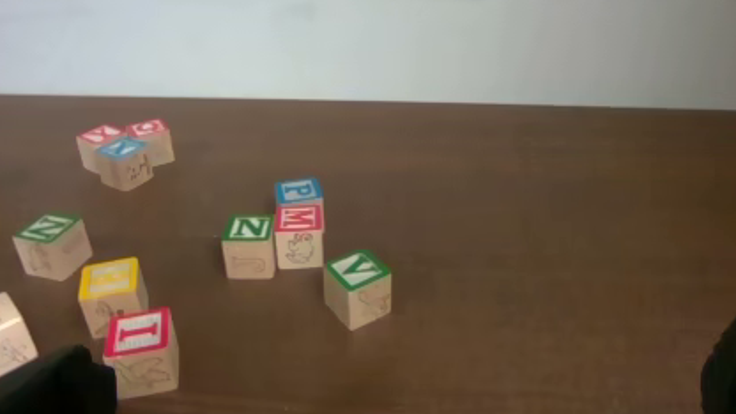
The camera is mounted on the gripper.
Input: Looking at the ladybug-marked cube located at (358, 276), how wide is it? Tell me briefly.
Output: I'd say 39 mm.
